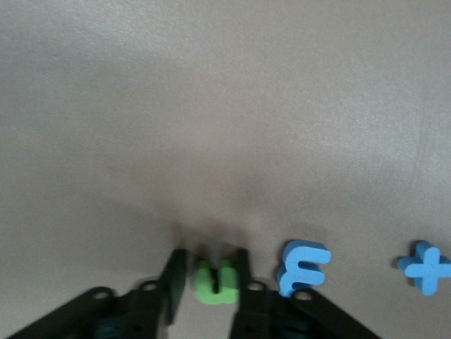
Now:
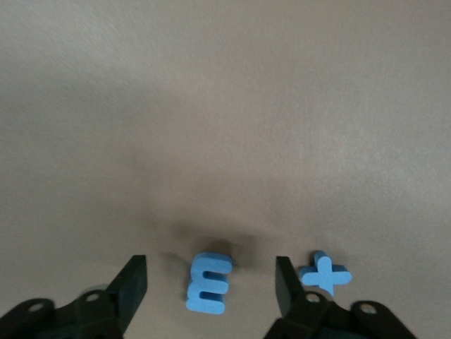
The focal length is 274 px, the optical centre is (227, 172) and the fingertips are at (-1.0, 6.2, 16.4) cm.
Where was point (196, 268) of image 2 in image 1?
[292, 258]
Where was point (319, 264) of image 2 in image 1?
[426, 255]
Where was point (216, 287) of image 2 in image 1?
[311, 277]
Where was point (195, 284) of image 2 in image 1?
[289, 274]
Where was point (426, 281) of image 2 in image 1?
out of view
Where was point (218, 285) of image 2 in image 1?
[314, 276]
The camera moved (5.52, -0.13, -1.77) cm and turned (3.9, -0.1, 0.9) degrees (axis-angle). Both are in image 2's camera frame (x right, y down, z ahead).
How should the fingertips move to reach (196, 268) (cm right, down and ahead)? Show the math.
Same point in image 1: (292, 258)
Lens distortion: small
Corrected for the turn = (292, 258) rotated by (-3.9, 0.1, -0.9) degrees = (296, 278)
Disparity in x = 296 − 196 = 100 px
Pixels from centre = 296 − 227 = 69 px
Depth = (focal length × move right − pixels from centre × move ahead) ÷ disparity = (274 × 5.52 − 69 × (-1.77)) ÷ 100 = (1512.48 − (-122.13)) ÷ 100 = 1634.61 ÷ 100 = 16.3 cm
Right of the camera = (x − centre x) × depth ÷ focal length = (196 − 227) × 16.3 ÷ 274 = -1.8 cm
Down from the camera = (y − centre y) × depth ÷ focal length = (268 − 172) × 16.3 ÷ 274 = 5.7 cm
Offset = (right, down, depth) − fingertips = (-1.8, 5.7, 16.3) − (-1.0, 6.2, 16.4) = (-0.8, -0.5, -0.1) cm
Between the fingers? yes
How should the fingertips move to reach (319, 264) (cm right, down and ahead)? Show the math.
Same point in image 1: (426, 255)
Lens distortion: small
Corrected for the turn = (426, 255) rotated by (-3.9, 0.1, -0.9) degrees = (433, 273)
Disparity in x = 433 − 319 = 114 px
Pixels from centre = 433 − 227 = 206 px
Depth = (focal length × move right − pixels from centre × move ahead) ÷ disparity = (274 × 5.52 − 206 × (-1.77)) ÷ 114 = (1512.48 − (-364.62)) ÷ 114 = 1877.1 ÷ 114 = 16.5 cm
Right of the camera = (x − centre x) × depth ÷ focal length = (319 − 227) × 16.5 ÷ 274 = 5.5 cm
Down from the camera = (y − centre y) × depth ÷ focal length = (264 − 172) × 16.5 ÷ 274 = 5.5 cm
Offset = (right, down, depth) − fingertips = (5.5, 5.5, 16.5) − (-1.0, 6.2, 16.4) = (6.5, -0.7, 0.1) cm
Between the fingers? no
